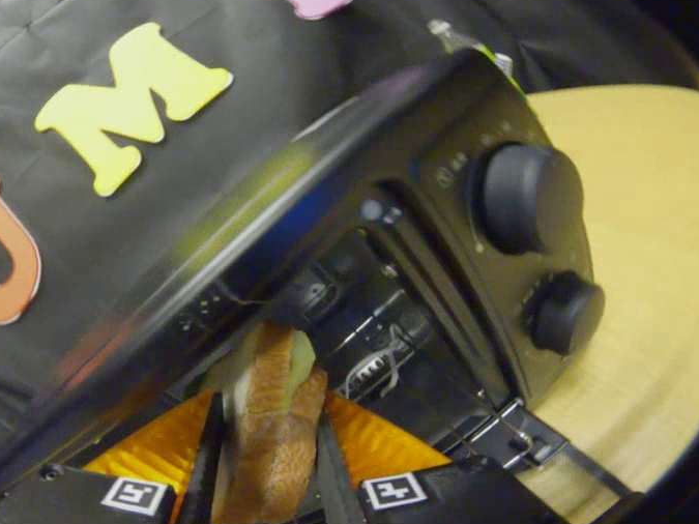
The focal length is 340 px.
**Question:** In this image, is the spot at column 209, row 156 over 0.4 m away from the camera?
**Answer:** Yep.

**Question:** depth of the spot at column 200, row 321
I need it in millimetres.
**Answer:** 62

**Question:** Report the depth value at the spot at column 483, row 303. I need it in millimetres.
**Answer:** 96

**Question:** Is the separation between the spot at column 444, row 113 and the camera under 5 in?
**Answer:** Yep.

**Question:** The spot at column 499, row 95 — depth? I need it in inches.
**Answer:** 3.1

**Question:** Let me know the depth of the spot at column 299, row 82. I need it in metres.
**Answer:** 0.519

